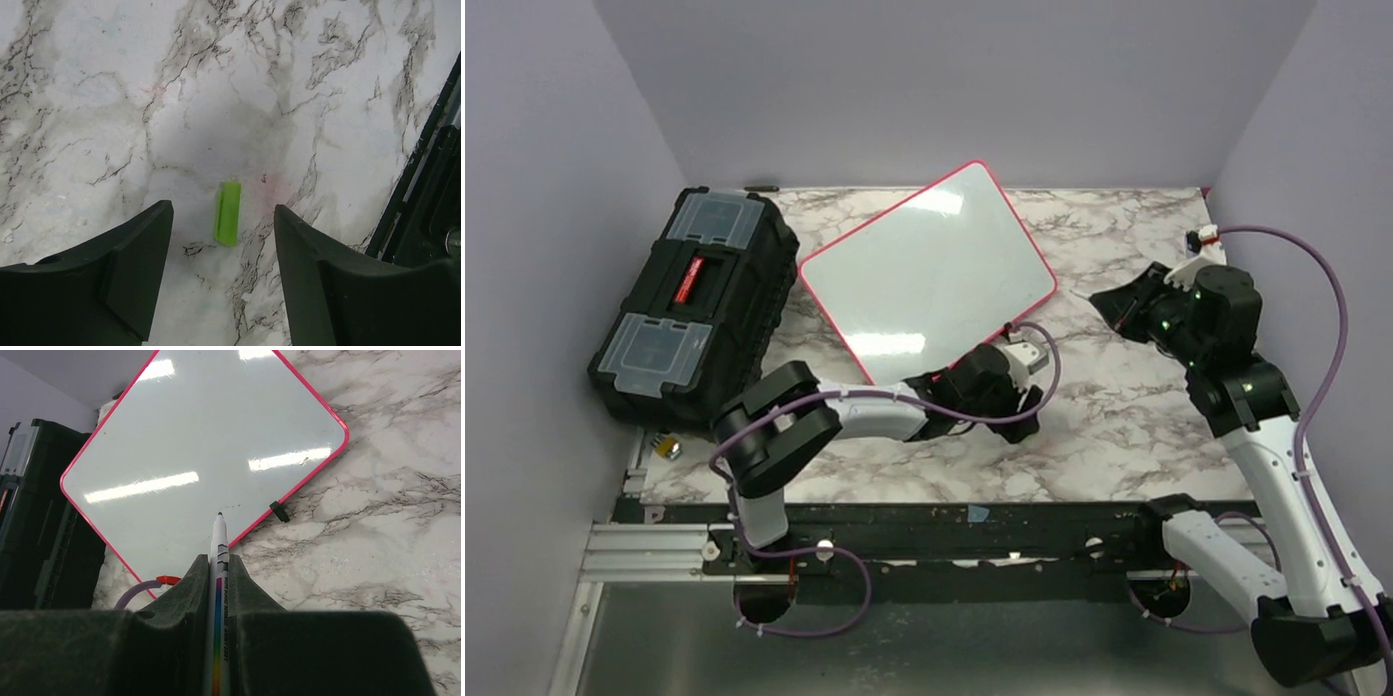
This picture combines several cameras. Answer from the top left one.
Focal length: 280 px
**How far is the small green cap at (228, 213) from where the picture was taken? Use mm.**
about 185 millimeters

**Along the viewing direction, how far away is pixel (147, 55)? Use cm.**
about 18.2 centimeters

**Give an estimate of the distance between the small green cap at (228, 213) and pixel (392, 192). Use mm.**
about 152 millimeters

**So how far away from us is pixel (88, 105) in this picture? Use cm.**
about 17.0 centimeters

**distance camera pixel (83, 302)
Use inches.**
about 2.5 inches

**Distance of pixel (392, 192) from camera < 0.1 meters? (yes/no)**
no

